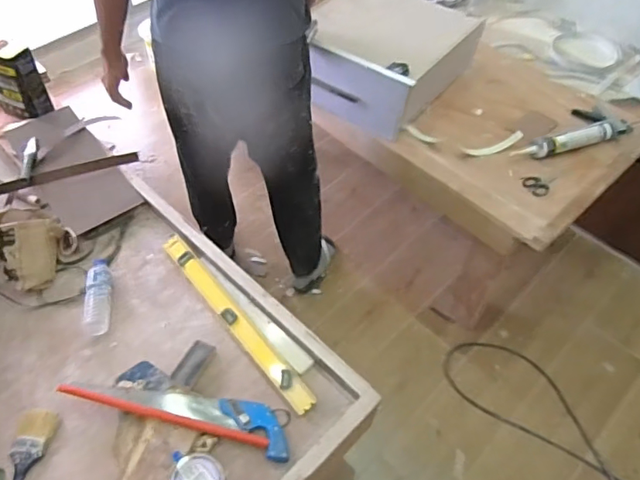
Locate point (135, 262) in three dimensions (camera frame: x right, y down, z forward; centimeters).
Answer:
(-51.5, 6.3, 138.9)

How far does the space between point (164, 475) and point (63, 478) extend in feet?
0.752

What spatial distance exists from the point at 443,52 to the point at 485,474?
3.837 feet

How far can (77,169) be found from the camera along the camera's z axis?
4.888 feet

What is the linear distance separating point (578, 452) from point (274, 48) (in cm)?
136.4

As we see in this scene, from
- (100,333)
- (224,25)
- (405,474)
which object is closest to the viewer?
(224,25)

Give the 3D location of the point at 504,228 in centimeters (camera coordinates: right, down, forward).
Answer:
(44.4, -2.9, 129.0)

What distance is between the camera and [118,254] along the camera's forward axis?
1.394 metres

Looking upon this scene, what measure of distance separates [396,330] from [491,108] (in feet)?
2.427

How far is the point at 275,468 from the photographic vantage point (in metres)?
1.065

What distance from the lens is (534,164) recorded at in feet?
4.567

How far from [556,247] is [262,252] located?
41.35 inches

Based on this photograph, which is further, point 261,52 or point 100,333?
point 100,333

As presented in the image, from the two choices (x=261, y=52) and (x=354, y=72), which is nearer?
(x=261, y=52)

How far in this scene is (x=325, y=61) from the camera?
1.383 m

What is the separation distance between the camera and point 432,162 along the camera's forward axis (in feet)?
4.606

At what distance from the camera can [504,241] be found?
131.1 cm

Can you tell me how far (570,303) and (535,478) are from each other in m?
0.625

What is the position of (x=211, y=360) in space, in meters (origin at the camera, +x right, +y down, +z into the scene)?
(-0.257, 0.283, 1.187)

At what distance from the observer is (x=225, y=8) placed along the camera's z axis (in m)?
1.041

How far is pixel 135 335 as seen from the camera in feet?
4.117

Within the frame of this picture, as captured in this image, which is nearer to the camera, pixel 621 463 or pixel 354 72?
pixel 354 72

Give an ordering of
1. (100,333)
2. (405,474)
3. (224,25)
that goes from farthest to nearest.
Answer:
(405,474)
(100,333)
(224,25)
